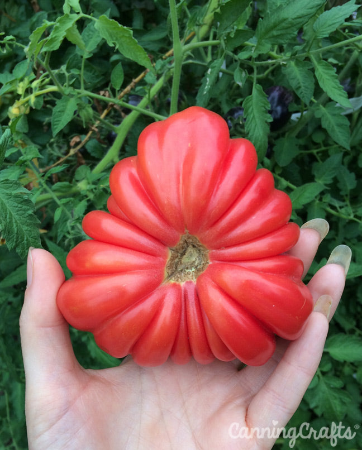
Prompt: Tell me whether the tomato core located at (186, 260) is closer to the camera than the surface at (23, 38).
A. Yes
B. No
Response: A. Yes

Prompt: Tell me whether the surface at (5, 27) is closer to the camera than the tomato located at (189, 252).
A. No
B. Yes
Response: A. No

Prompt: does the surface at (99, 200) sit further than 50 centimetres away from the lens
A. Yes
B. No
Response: B. No

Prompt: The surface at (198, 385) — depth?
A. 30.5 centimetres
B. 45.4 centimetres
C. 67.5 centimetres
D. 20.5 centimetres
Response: A. 30.5 centimetres

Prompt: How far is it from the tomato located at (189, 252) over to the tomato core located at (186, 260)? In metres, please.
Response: 0.004 metres.

